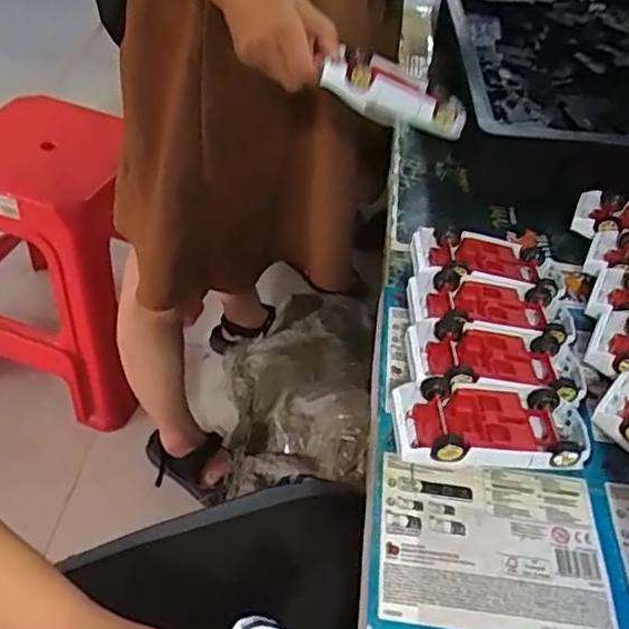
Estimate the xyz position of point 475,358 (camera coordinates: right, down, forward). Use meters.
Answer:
(0.113, 0.031, 0.475)

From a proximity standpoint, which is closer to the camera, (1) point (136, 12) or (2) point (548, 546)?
(2) point (548, 546)

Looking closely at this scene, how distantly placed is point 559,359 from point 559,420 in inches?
2.17

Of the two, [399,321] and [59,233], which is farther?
[59,233]

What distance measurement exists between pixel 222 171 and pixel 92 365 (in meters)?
0.514

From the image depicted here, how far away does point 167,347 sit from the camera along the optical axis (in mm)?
1001

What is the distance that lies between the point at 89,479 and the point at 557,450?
1.033 m

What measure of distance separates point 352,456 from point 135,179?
1.876 feet

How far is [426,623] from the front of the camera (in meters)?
0.373

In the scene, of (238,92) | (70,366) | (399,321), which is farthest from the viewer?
(70,366)

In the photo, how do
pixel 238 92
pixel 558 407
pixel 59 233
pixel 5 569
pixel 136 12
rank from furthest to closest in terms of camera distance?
pixel 59 233 → pixel 238 92 → pixel 136 12 → pixel 558 407 → pixel 5 569

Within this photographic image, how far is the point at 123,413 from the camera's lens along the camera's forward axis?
1.229 m

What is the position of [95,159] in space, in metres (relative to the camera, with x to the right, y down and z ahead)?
(-0.350, -0.247, 1.067)

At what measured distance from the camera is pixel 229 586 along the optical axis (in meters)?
0.507

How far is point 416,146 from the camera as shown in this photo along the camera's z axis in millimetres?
712

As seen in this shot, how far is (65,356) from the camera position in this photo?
3.840 ft

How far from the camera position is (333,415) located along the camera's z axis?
3.723 feet

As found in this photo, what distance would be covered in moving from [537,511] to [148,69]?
513 mm

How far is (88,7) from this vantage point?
222.6cm

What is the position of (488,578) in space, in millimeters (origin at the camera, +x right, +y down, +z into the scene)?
(101, 153, 394)

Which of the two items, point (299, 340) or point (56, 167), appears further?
point (299, 340)

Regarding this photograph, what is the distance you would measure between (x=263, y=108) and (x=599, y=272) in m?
0.363

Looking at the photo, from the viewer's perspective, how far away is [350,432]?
110.5 cm
